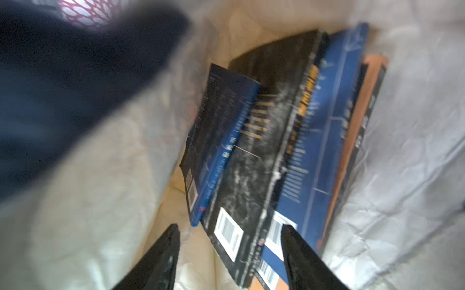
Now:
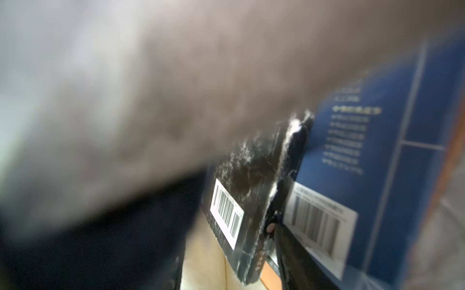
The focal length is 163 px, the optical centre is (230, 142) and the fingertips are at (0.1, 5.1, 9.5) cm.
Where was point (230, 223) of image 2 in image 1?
[231, 241]
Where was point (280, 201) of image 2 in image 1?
[266, 223]
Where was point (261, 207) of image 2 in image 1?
[255, 227]
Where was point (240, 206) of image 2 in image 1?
[240, 227]
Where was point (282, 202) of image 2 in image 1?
[267, 223]
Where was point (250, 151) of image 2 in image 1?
[249, 188]
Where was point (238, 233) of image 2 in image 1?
[238, 247]
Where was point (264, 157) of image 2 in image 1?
[258, 193]
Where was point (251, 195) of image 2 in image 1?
[249, 218]
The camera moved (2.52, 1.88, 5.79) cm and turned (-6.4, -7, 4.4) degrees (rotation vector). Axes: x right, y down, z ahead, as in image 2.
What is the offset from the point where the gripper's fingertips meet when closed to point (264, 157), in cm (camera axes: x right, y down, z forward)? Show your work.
In image 1: (258, 193)
Lens distortion: small, but non-square pixels can throw off triangulation
Estimated depth: about 9.4 cm
Right of the camera = (x - centre x) * depth / focal length = (264 - 230) * 9.4 / 163 = 2.0 cm
Down from the camera = (y - centre y) * depth / focal length = (157 - 142) * 9.4 / 163 = 0.9 cm
Offset = (right, down, depth) - fingertips = (2.0, 0.9, 9.4) - (0.1, 5.1, 9.5) = (1.9, -4.2, -0.1) cm
Would the fingertips close on that exact spot? no
